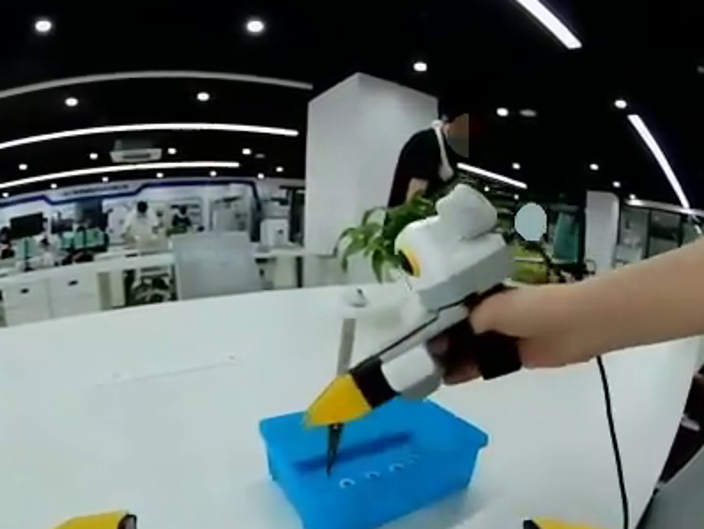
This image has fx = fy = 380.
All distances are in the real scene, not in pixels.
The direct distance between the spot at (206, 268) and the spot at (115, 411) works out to one hundred thirty-eight centimetres.
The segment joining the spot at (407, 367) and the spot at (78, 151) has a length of five hundred seventy-three centimetres.
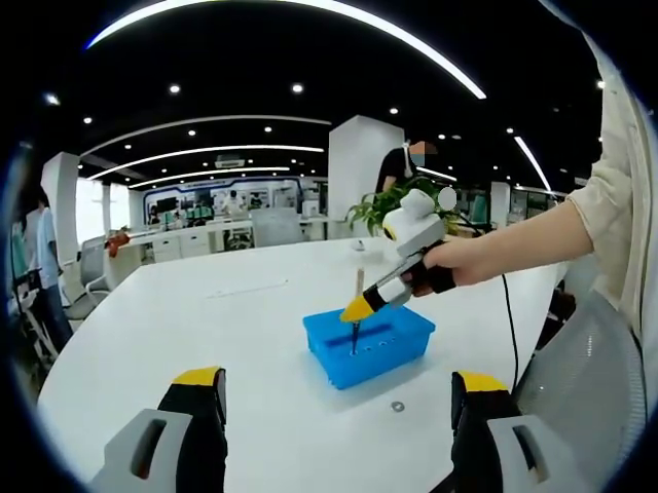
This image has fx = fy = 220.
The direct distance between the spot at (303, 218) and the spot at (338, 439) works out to three hundred twenty-three centimetres.
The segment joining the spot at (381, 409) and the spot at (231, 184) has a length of five hundred thirty-two centimetres.
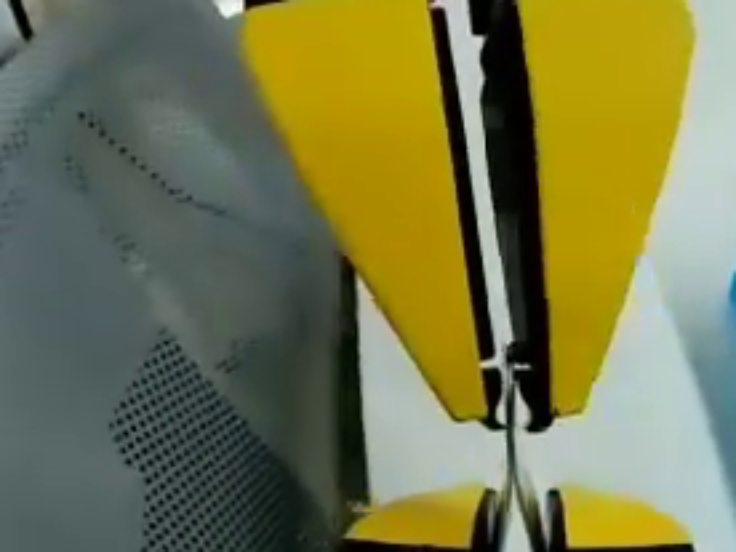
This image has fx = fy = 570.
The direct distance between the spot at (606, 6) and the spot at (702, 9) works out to forty-seven centimetres.
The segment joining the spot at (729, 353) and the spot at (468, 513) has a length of seventeen centimetres.
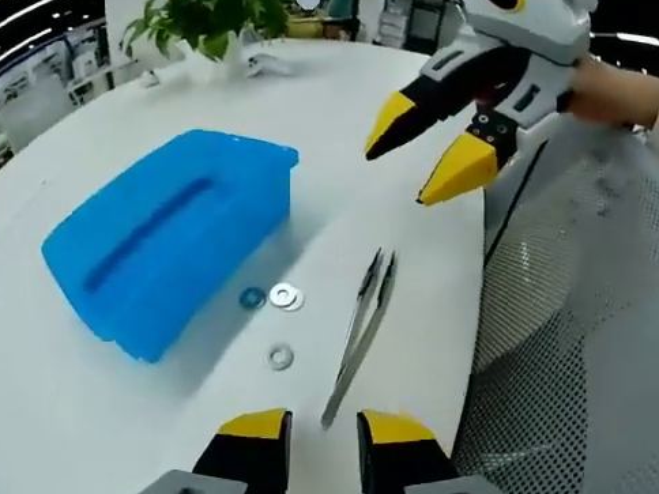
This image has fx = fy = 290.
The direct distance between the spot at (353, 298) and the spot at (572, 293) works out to fifteen centimetres.
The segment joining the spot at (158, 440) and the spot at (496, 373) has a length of twenty-one centimetres.
